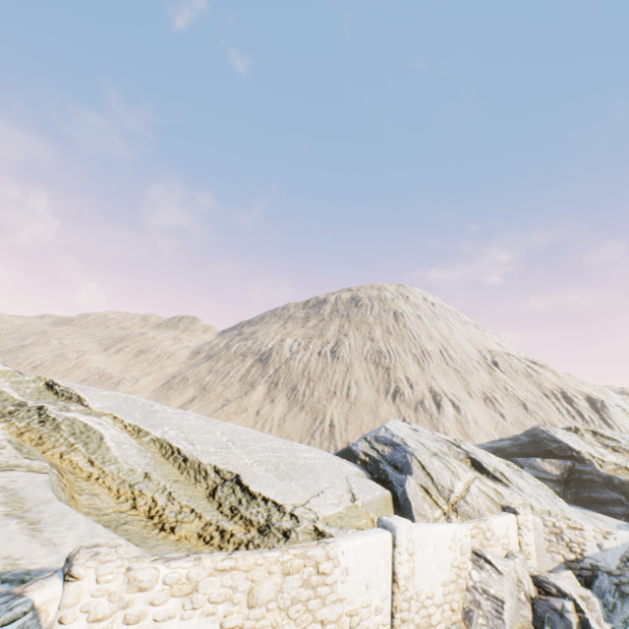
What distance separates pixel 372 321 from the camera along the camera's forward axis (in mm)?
71062

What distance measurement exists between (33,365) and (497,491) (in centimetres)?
7752

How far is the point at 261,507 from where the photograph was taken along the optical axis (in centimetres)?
901

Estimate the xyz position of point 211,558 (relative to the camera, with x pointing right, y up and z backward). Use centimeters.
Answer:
(-171, -406, -523)

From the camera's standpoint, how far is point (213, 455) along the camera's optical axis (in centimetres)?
1038

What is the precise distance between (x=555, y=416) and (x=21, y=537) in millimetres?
57154

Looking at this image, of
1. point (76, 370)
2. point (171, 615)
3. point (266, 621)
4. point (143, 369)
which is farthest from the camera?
point (143, 369)

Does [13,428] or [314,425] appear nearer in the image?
[13,428]

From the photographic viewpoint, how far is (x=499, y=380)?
5362 centimetres

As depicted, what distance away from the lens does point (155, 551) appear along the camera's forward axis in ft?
22.2

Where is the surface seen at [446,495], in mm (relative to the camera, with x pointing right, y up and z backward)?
(5054, -6932, -12023)

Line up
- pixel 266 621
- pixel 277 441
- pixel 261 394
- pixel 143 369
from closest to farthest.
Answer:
pixel 266 621
pixel 277 441
pixel 261 394
pixel 143 369

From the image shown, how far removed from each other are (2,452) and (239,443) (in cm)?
643

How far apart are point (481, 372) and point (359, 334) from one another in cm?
2328

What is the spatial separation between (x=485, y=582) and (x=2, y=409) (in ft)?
49.5

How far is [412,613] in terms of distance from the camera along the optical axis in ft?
23.6

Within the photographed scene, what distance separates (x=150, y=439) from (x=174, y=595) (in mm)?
6258

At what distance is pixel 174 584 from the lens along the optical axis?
4.80 m

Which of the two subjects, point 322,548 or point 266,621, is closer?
point 266,621

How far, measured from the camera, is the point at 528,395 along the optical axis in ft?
164

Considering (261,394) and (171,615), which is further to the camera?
(261,394)

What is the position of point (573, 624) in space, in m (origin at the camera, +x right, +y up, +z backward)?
(7.21, -8.63, -8.75)

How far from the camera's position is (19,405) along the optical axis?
10062 mm
